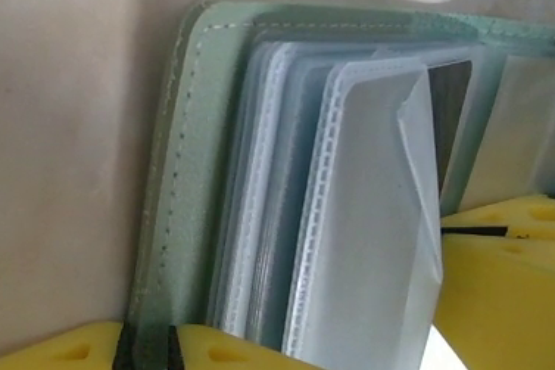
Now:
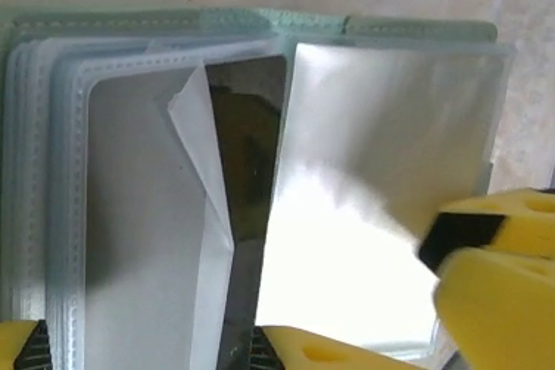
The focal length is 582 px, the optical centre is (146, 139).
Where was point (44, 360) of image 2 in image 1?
on the gripper
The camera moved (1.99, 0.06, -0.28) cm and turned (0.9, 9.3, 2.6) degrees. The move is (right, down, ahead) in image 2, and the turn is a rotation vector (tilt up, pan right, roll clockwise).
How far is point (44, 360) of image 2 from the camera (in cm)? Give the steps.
Match in image 1: it moves with the camera, so can't triangulate
Estimated depth ~ 8.9 cm
